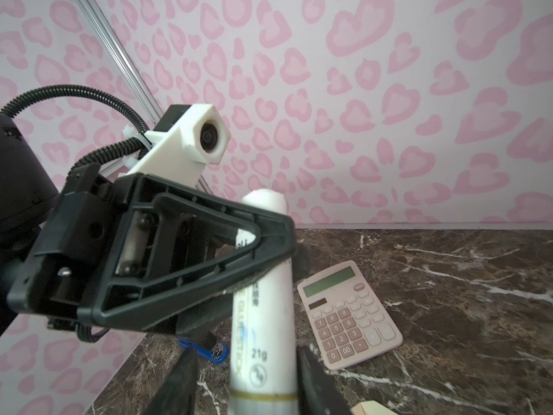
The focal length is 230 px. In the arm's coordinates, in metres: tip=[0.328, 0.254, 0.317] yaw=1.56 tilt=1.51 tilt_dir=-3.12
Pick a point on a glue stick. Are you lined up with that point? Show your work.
Glue stick: at (261, 305)
Spot straight below the gripper: below the picture
Error right in the picture ≈ 0.015 m
Error up in the picture ≈ 0.002 m
Picture right, in the arm's axes = (cos(yaw), sin(yaw)) = (cos(1.56), sin(1.56)) = (0.011, 1.000)
Picture up, in the arm's axes = (-sin(yaw), cos(yaw)) = (-1.000, 0.011)
Move = error right * picture right + error up * picture up = 0.015 * (0.011, 1.000) + 0.002 * (-1.000, 0.011) = (-0.002, 0.015) m
New position = tip + move = (0.328, 0.254) + (-0.002, 0.015) = (0.326, 0.269) m
Distance to move = sqrt((-0.002)^2 + 0.015^2) = 0.015 m
Lined up (within 0.02 m)? 0.015 < 0.02, so yes
